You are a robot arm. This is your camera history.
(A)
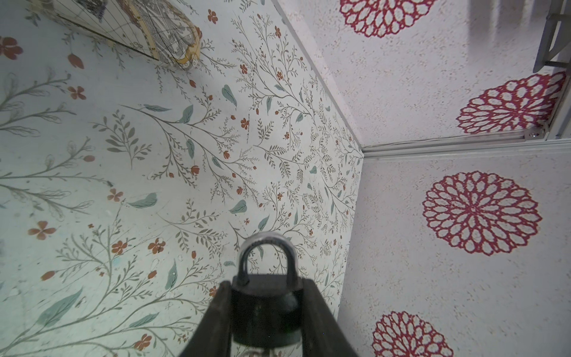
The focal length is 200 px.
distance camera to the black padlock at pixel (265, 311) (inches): 3
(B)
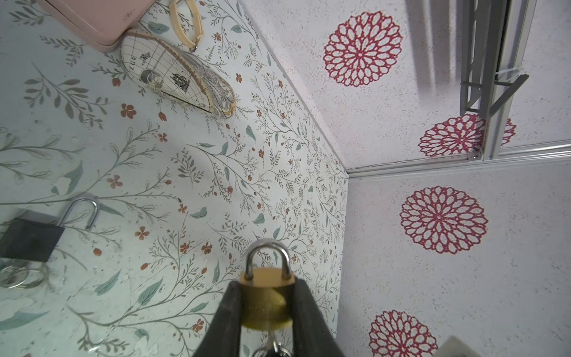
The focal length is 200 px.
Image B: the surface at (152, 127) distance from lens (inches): 10
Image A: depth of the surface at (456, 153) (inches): 23
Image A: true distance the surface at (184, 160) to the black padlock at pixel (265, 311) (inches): 8
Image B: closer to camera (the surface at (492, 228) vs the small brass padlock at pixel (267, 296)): small brass padlock at pixel (267, 296)
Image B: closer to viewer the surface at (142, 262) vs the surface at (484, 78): surface at (142, 262)
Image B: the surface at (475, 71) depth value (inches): 13
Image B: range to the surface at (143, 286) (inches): 9
